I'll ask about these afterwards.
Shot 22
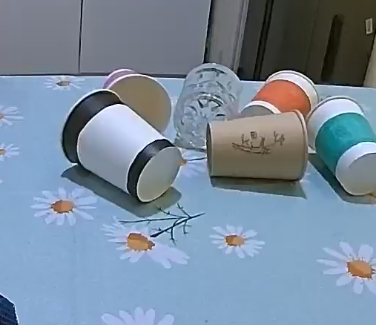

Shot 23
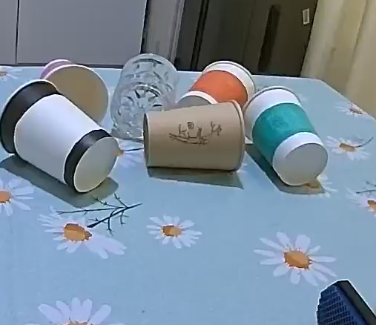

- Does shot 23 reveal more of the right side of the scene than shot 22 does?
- yes
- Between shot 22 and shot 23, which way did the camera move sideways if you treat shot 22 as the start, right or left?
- right
